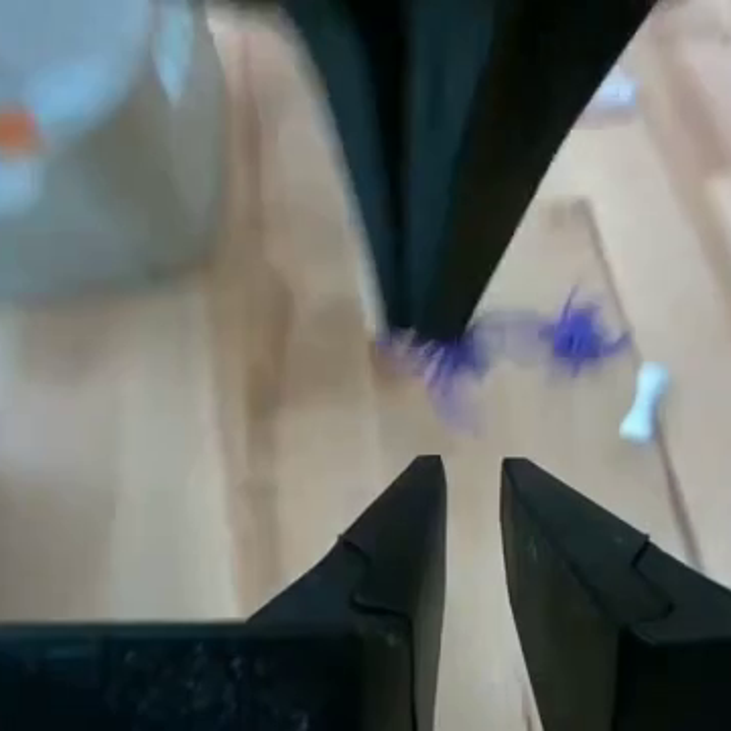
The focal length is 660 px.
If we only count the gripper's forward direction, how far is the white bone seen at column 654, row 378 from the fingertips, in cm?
about 9.8 cm
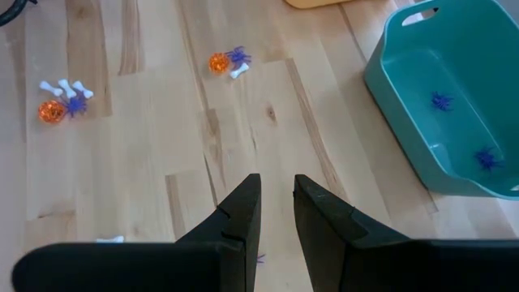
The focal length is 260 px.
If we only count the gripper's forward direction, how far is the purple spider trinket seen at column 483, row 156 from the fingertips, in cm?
about 18.3 cm
